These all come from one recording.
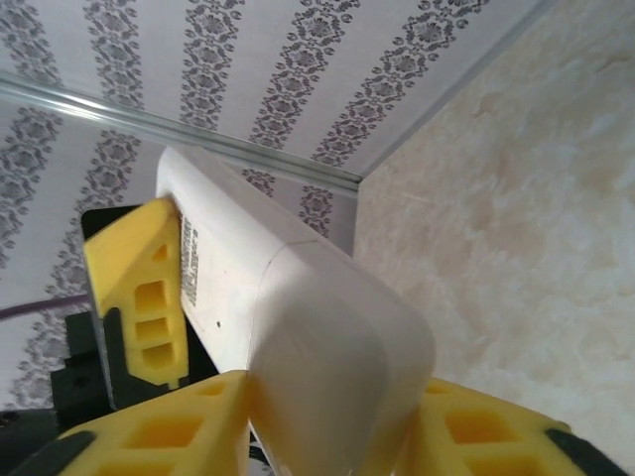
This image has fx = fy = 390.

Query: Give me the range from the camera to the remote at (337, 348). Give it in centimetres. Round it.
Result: 6 centimeters.
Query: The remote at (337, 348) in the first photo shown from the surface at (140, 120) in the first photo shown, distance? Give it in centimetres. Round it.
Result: 81 centimeters.
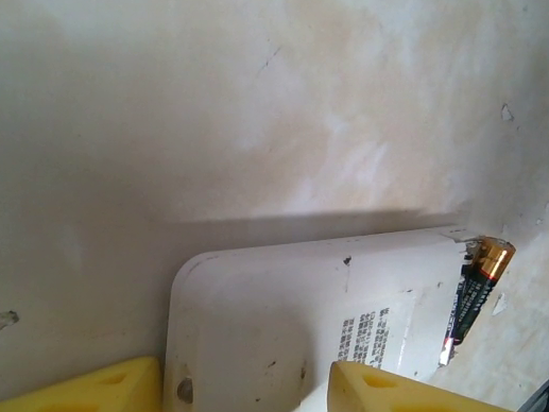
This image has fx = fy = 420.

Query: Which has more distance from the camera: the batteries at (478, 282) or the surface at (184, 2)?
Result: The batteries at (478, 282).
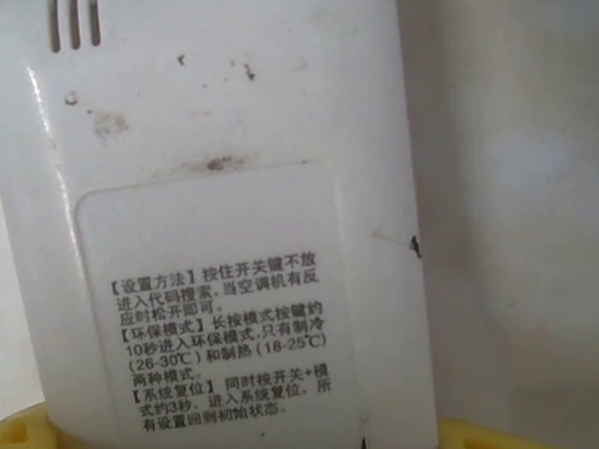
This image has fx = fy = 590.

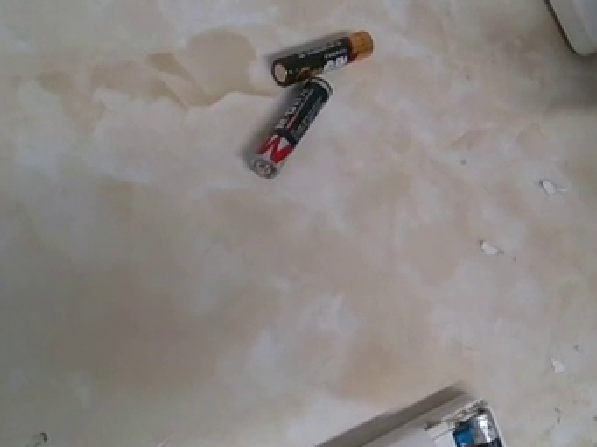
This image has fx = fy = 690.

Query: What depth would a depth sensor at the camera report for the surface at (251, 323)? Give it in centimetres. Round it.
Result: 21 centimeters.
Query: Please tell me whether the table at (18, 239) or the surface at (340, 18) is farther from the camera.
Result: The surface at (340, 18).
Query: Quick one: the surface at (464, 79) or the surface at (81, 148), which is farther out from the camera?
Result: The surface at (464, 79).
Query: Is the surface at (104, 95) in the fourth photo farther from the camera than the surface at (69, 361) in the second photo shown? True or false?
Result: True.
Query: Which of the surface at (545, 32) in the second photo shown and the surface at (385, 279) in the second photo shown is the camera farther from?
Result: The surface at (545, 32) in the second photo shown.
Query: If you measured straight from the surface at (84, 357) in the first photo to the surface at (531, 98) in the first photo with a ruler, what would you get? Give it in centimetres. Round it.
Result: 45 centimeters.
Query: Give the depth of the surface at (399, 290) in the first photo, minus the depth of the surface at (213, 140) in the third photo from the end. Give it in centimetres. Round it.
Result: 48 centimeters.
